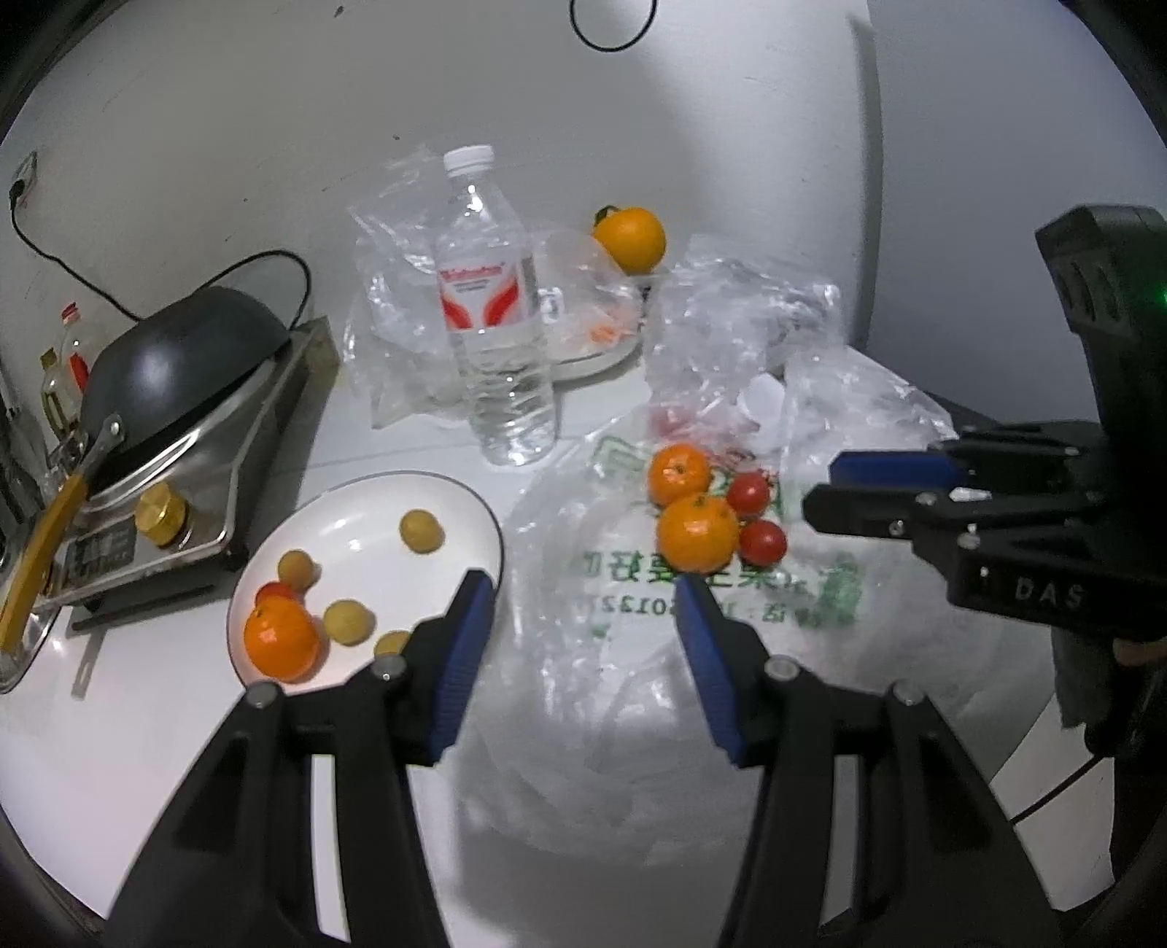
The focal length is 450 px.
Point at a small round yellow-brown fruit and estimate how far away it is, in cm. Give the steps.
Location: (423, 534)
Edges: (406, 512), (434, 551)
Size in pixels = √((434 − 406)² + (551 − 512)²) = 48 px
True size ≈ 2.8 cm
Distance = focal length × true size / size in pixels = 450 × 2.8 / 48 = 26.2 cm
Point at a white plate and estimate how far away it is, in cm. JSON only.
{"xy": [346, 528], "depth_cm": 27.2}
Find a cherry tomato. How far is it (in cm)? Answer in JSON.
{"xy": [764, 541], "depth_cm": 22.4}
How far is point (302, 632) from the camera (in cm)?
18.6
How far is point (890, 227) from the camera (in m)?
0.44
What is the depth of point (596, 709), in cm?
18.0
